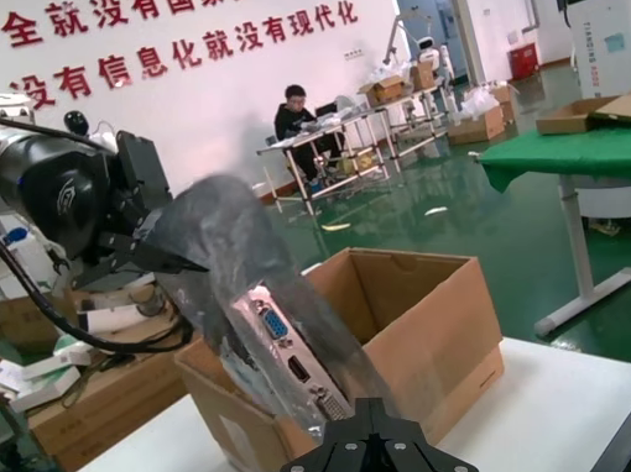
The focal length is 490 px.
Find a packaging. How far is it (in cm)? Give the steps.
Location: (470, 131)
Opposite edges: (449, 140), (502, 119)
Span in the image = √((502 − 449)² + (140 − 119)²) = 57 px
True span ≈ 54.8 cm
Depth = focal length × true span / span in the image = 490 × 54.8 / 57 = 471.1 cm
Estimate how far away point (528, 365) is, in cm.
61.3
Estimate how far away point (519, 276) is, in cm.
226.1
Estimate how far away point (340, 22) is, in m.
5.837
